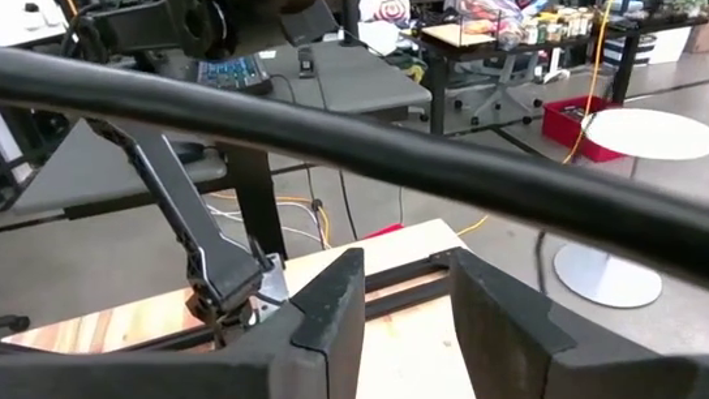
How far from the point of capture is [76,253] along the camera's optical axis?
7.083 ft

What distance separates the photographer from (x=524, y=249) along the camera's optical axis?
75.00 inches

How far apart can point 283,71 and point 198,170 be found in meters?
0.343

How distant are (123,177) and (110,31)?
46.4 centimetres

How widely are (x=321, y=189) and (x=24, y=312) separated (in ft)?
4.828

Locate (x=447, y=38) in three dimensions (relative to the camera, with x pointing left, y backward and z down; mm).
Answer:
(-460, -2038, -791)

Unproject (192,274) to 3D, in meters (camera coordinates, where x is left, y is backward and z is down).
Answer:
(0.194, -0.513, 0.090)

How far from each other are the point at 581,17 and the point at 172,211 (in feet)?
7.246

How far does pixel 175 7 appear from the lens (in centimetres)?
29.7

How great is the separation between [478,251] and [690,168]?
1.480 metres

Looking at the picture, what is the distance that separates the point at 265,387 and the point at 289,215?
224.7 cm

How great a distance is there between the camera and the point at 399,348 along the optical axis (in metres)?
0.583

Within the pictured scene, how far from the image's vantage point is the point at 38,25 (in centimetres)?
244.2

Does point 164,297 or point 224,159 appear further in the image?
point 224,159

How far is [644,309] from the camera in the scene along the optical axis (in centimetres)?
154.6

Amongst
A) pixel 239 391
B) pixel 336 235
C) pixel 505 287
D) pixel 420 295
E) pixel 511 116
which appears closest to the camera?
pixel 239 391

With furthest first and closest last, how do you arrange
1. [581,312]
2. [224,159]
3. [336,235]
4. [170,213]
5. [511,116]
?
[511,116] → [336,235] → [581,312] → [224,159] → [170,213]

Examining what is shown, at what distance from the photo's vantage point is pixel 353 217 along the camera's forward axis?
7.291ft

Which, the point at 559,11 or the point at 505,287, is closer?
the point at 505,287

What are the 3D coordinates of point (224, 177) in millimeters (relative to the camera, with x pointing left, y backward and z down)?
(250, -824, -42)

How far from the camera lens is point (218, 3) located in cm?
28.3

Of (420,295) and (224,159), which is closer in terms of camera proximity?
(420,295)

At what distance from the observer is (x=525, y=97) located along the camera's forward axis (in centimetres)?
334.0
